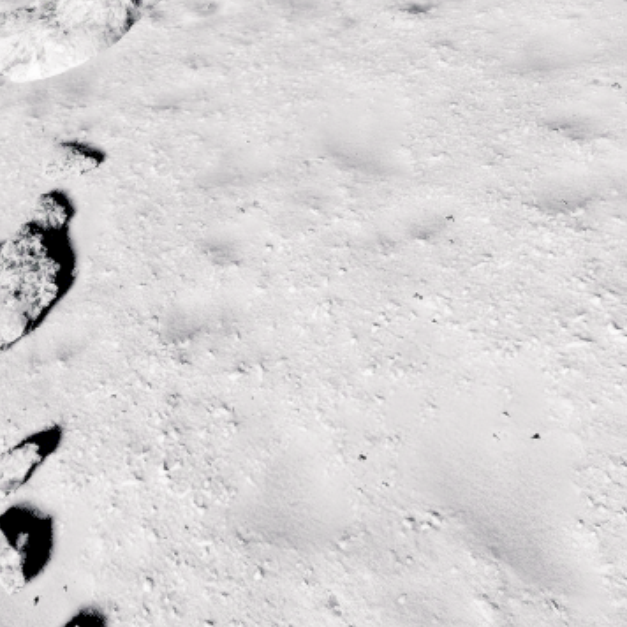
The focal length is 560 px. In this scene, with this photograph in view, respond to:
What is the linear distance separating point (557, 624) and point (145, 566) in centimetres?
317

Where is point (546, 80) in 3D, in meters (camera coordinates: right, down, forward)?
(2.78, -2.86, 6.90)

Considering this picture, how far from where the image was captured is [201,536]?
5043mm

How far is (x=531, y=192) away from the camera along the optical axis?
20.0 ft

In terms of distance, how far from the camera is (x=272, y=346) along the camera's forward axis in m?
5.81

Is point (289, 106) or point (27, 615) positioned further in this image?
point (289, 106)

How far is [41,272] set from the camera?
6.73 meters

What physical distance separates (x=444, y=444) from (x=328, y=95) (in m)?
4.96

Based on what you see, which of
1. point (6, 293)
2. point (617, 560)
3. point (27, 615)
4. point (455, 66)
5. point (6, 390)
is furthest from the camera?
point (455, 66)

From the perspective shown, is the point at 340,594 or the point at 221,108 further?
the point at 221,108

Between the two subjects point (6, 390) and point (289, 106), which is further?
point (289, 106)

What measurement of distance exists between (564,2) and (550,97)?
1.95 metres

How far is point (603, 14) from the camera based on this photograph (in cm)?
730

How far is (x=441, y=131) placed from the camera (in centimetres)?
684

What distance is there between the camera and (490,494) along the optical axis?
480 centimetres

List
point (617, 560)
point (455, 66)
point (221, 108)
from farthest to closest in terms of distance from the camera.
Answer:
point (221, 108)
point (455, 66)
point (617, 560)

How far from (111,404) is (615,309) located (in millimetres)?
4872

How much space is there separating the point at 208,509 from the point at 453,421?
227 centimetres

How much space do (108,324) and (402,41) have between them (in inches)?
224

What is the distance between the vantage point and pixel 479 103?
6.95 m

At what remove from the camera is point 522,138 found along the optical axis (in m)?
6.51

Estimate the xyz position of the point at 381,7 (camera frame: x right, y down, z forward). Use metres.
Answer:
(1.04, -4.80, 8.50)

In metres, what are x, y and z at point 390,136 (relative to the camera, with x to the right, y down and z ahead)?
(0.93, -2.24, 6.98)
